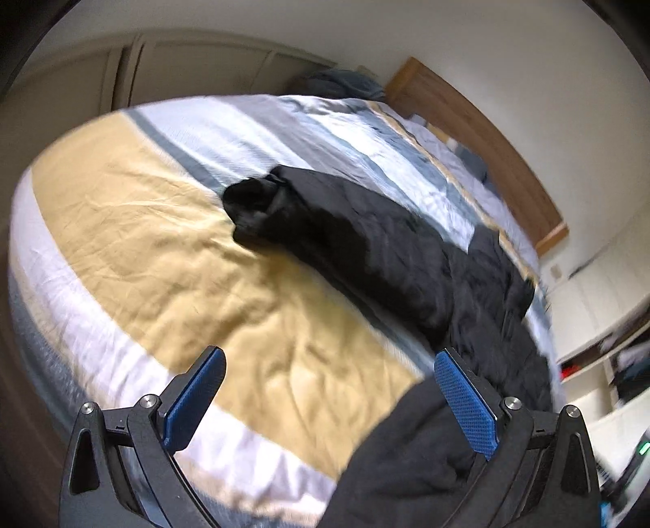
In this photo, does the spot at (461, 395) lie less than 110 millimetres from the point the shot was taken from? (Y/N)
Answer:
Y
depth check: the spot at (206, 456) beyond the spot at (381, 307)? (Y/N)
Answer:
N
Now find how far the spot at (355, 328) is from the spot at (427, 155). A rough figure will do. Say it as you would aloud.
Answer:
one thousand two hundred forty-nine millimetres
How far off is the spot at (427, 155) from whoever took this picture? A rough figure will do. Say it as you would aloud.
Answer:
one thousand one hundred seventy-two millimetres
